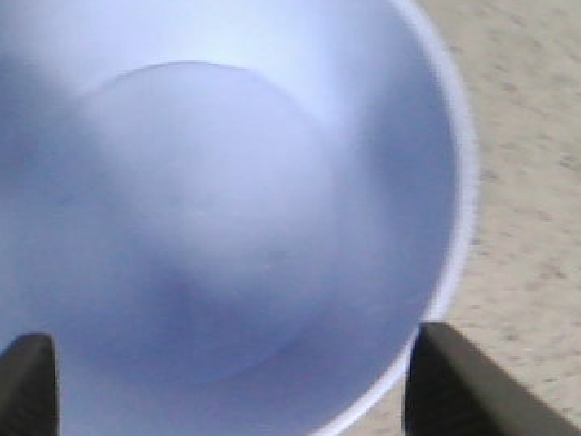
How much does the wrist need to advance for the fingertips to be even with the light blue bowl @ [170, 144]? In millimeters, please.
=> 155 mm.
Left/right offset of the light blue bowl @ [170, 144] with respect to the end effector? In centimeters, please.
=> 2.2 cm to the left.
